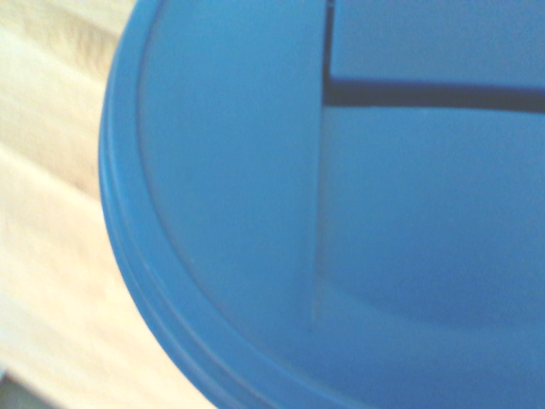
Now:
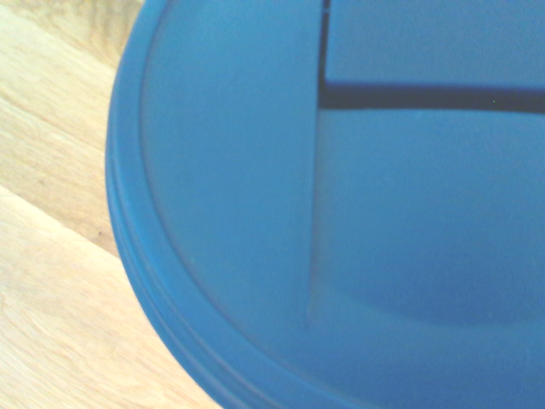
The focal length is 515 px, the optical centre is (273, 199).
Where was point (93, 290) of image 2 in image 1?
[71, 220]
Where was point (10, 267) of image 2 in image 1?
[14, 206]
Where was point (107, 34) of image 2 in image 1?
[87, 51]
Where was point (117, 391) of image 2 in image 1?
[86, 285]
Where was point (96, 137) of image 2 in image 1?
[77, 120]
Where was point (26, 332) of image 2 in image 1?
[25, 248]
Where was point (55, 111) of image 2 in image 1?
[49, 102]
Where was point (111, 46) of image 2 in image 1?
[89, 59]
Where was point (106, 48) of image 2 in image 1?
[86, 60]
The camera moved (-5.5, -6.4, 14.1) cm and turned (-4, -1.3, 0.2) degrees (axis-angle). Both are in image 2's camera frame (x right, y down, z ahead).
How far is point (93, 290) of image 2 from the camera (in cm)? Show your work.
In image 1: (71, 220)
Lens distortion: small
Without the rotation = (71, 220) rotated by (4, 1.3, -0.2) degrees = (84, 185)
Disparity in y = 185 - 290 = -105 px
Pixels from centre = 185 - 199 = -14 px
Depth = (focal length · move down - pixels from centre · move ahead) / disparity = (515 · (-6.4) - (-14) · 14.1) / (-105) = (-3296 - (-197.4)) / (-105) = -3098.6 / (-105) = 29.5 cm
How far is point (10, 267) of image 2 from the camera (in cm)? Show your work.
In image 1: (14, 206)
Lens distortion: small
Without the rotation = (14, 206) rotated by (4, 1.3, -0.2) degrees = (28, 171)
Disparity in y = 171 - 267 = -96 px
Pixels from centre = 171 - 199 = -28 px
Depth = (focal length · move down - pixels from centre · move ahead) / disparity = (515 · (-6.4) - (-28) · 14.1) / (-96) = (-3296 - (-394.8)) / (-96) = -2901.2 / (-96) = 30.2 cm
